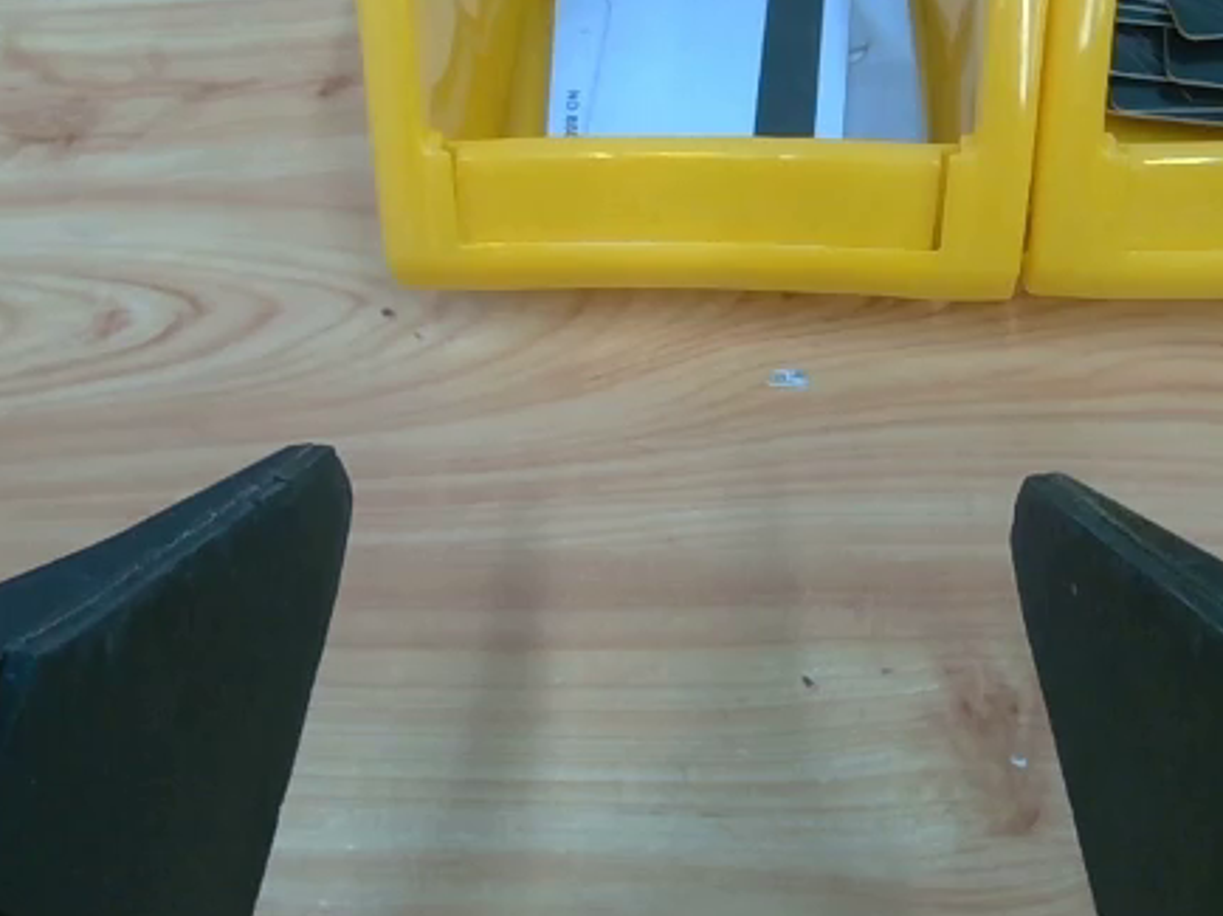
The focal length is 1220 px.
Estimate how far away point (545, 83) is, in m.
0.273
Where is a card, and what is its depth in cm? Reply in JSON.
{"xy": [731, 1], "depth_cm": 27.4}
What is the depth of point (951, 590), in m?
0.223
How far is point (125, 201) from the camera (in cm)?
28.1
